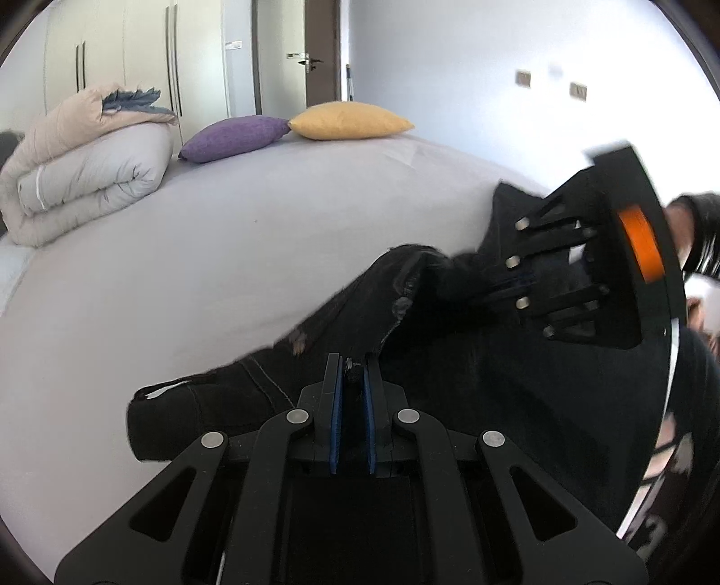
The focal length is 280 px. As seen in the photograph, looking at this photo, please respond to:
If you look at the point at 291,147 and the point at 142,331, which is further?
the point at 291,147

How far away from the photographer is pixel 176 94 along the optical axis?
56.94 inches

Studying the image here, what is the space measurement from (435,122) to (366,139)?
4.022 feet

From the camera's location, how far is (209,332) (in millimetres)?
286

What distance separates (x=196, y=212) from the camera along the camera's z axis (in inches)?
21.00

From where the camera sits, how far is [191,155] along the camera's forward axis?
746 mm

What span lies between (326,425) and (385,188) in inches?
23.22

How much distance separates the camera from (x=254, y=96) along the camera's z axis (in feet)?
7.199

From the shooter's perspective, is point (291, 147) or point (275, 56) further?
point (275, 56)

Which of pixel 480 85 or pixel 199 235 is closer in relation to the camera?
pixel 199 235

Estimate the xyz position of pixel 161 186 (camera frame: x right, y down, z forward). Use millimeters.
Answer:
(-623, -336, 710)

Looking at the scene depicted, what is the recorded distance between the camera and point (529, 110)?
1.079 meters

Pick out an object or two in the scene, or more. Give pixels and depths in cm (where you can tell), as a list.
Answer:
- yellow pillow (351,120): 81.5 cm
- pale grey bed (234,233): 45.3 cm
- purple pillow (234,136): 78.5 cm
- room door (298,50)

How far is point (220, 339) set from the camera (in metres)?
0.280

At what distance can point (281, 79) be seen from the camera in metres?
2.255

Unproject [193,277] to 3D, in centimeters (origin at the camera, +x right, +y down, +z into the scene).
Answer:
(-23.1, -1.6, 36.0)

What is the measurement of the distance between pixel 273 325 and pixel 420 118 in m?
2.206

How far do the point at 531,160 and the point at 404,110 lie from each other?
4.138 feet
